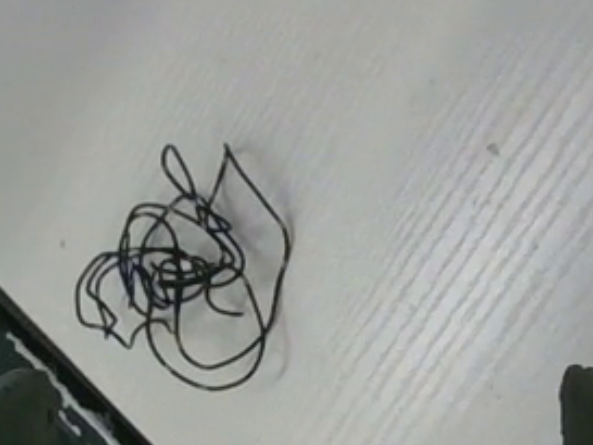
lens-to-spot at 296,239 distance ... 30 centimetres.
range delta the spot at 77,357 minus the spot at 491,20 ... 7 centimetres.
depth at the spot at 157,90 ... 33 centimetres.
